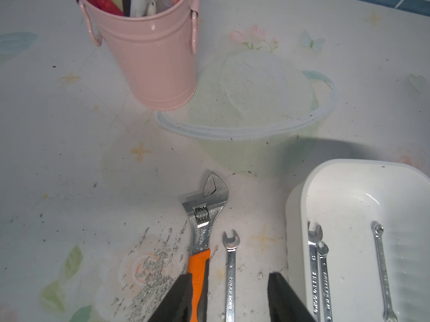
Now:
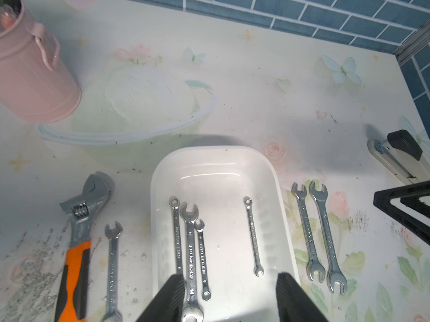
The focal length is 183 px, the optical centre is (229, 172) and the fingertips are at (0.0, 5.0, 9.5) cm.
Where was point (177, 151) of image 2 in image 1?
[327, 163]
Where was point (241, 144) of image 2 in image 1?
[371, 155]
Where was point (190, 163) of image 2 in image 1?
[326, 175]
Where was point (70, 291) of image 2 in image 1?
[194, 303]
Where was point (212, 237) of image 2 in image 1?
[335, 266]
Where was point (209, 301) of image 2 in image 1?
out of view
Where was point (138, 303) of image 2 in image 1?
out of view
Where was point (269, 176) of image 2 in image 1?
out of view
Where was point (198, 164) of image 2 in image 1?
[332, 177]
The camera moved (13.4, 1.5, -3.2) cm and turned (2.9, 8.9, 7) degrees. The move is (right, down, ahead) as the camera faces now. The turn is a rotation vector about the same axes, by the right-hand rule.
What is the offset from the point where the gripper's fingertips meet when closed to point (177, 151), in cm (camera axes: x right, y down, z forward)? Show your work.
Match in image 1: (327, 163)
Lens distortion: small
Corrected for the turn = (327, 163) rotated by (-2.9, -8.9, -7) degrees = (292, 163)
Disparity in x = 292 - 177 = 115 px
Pixels from centre = 292 - 229 = 63 px
Depth = (focal length * move right - pixels from centre * move ahead) / disparity = (183 * 13.4 - 63 * (-3.2)) / 115 = (2452.2 - (-201.6)) / 115 = 2653.8 / 115 = 23.1 cm
Right of the camera ≈ -6.6 cm
Down from the camera ≈ -2.4 cm
Offset = (right, down, depth) - fingertips = (-6.6, -2.4, 23.1) - (0.0, 5.0, 9.5) = (-6.6, -7.4, 13.6) cm
If I closed now, would that point be between the fingertips? no
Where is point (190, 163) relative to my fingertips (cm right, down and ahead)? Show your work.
Match in image 1: (326, 175)
Lens distortion: small
Corrected for the turn = (326, 175) rotated by (-2.9, -8.9, -7) degrees = (292, 174)
Disparity in x = 292 - 190 = 102 px
Pixels from centre = 292 - 229 = 63 px
Depth = (focal length * move right - pixels from centre * move ahead) / disparity = (183 * 13.4 - 63 * (-3.2)) / 102 = (2452.2 - (-201.6)) / 102 = 2653.8 / 102 = 26.0 cm
Right of the camera = (x - centre x) * depth / focal length = (190 - 229) * 26.0 / 183 = -5.5 cm
Down from the camera = (y - centre y) * depth / focal length = (163 - 172) * 26.0 / 183 = -1.3 cm
Offset = (right, down, depth) - fingertips = (-5.5, -1.3, 26.0) - (0.0, 5.0, 9.5) = (-5.5, -6.3, 16.5) cm
If I closed now, would that point be between the fingertips? no
